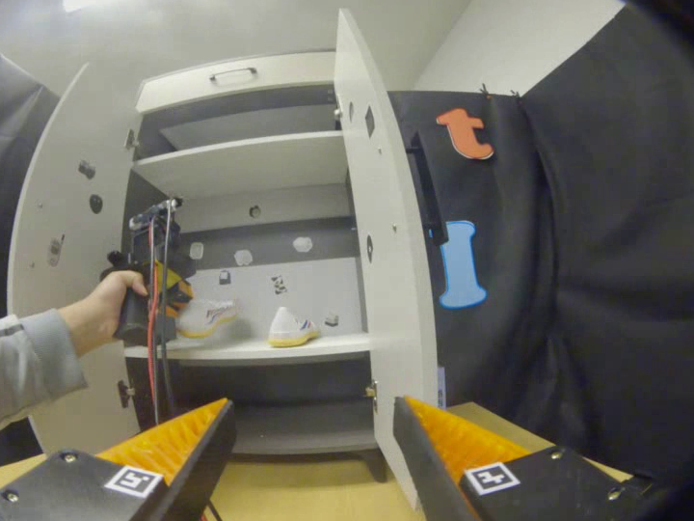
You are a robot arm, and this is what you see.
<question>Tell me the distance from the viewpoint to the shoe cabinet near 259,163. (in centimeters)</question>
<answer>65.3</answer>
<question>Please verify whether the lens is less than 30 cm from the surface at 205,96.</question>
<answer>No</answer>
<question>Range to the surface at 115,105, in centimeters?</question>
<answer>42.0</answer>
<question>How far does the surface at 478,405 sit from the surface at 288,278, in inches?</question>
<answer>30.7</answer>
